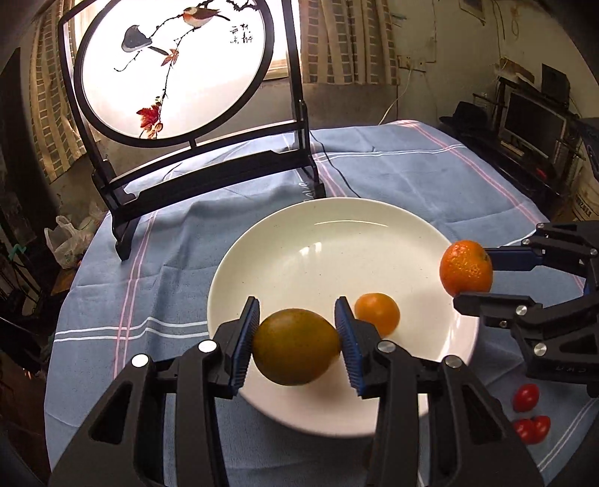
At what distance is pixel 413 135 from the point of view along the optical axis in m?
0.508

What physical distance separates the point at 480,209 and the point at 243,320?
399mm

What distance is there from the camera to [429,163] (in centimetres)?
40.2

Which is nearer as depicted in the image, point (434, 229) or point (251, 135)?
point (434, 229)

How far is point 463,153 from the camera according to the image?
0.410 metres

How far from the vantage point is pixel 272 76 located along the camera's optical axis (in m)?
0.775

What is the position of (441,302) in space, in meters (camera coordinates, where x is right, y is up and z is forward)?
(0.146, -0.056, 0.193)

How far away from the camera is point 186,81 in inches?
9.08

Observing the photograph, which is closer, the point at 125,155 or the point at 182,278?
the point at 182,278

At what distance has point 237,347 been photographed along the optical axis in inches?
3.14

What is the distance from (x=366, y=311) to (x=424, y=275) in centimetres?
9.7

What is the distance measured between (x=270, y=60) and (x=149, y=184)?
38.5 cm

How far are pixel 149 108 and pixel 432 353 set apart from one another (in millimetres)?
440

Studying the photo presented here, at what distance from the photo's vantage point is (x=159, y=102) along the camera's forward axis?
0.234 m

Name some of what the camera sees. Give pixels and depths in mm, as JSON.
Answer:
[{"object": "black stand", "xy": [176, 71], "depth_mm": 213}, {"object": "small orange", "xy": [377, 314], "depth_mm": 168}, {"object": "white plate", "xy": [336, 239], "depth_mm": 269}]

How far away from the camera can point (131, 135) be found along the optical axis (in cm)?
24.2

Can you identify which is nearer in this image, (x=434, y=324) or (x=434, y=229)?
(x=434, y=324)

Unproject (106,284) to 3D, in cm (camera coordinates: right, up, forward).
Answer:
(-28.7, -5.7, 25.6)
